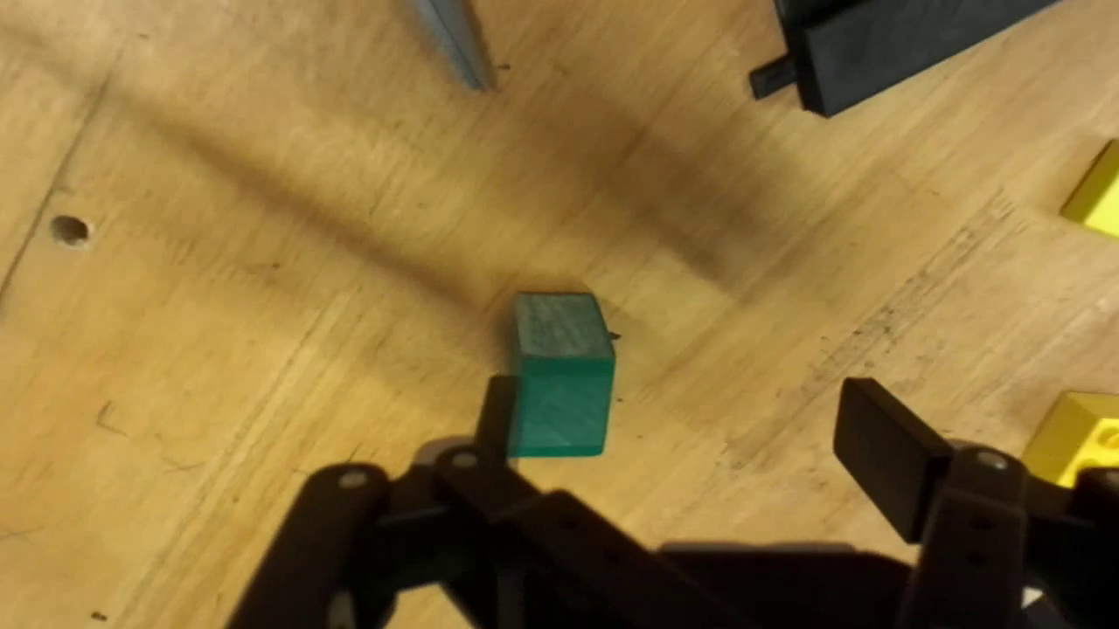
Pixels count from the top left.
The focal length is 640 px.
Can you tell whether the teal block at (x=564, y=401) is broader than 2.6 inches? Nope.
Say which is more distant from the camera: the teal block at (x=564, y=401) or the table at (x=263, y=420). The table.
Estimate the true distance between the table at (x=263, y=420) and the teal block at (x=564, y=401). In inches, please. ~4.3 inches.
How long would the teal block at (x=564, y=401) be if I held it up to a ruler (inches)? ~2.0 inches.
